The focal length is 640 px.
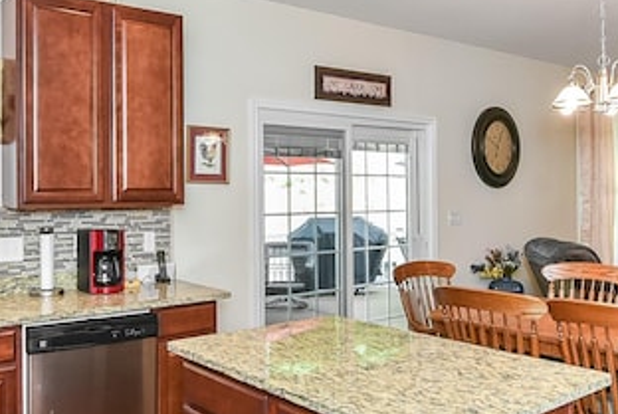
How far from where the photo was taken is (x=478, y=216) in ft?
19.3

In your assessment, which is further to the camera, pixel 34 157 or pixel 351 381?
pixel 34 157

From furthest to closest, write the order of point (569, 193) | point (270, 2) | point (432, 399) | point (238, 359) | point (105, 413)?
point (569, 193) → point (270, 2) → point (105, 413) → point (238, 359) → point (432, 399)

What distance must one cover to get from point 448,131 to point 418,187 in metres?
0.57

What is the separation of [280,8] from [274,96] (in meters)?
0.62

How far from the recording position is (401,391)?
5.75 ft

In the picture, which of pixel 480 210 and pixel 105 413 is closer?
pixel 105 413

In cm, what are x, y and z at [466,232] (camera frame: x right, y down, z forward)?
(137, 22, 576)

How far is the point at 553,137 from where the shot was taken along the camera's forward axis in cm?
669

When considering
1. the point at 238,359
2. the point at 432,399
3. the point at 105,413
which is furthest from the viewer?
the point at 105,413

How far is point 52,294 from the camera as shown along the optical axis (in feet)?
10.6

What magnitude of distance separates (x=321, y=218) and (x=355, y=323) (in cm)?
212

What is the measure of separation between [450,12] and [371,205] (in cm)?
156

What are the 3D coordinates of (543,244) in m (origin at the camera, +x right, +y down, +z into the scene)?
(2.11, 0.33, 5.97)

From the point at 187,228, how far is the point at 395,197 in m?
2.05

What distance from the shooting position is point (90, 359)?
9.53 ft

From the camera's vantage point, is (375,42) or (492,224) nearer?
(375,42)

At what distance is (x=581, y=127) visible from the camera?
6898mm

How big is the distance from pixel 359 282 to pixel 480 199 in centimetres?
159

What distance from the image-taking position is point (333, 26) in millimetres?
4704

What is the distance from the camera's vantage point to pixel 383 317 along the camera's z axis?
17.2 feet

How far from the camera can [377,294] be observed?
5.18m

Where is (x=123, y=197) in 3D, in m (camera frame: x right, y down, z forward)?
(-0.99, -0.05, 3.34)
